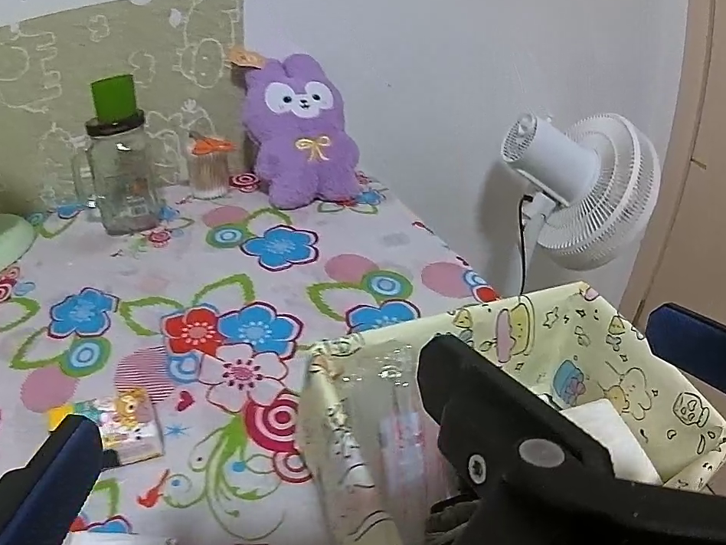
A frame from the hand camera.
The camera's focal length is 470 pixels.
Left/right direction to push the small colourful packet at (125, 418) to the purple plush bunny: right.
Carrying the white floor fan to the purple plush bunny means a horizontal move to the left in the frame.
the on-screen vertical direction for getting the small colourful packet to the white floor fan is up
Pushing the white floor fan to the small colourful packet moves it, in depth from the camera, closer
